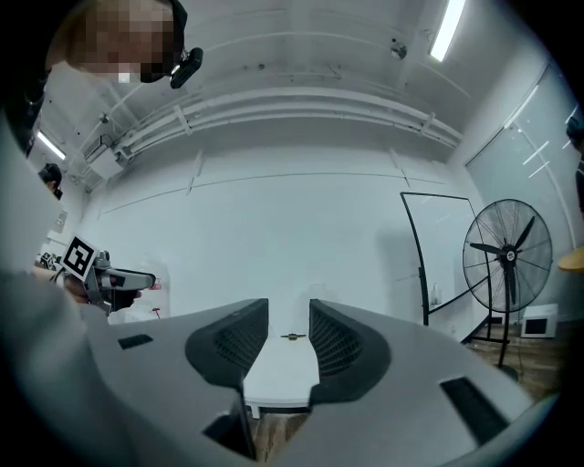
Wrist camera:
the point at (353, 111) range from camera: 122.4 cm.
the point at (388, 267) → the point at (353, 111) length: 174.0 cm.
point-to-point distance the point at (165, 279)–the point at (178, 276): 18.3 cm.
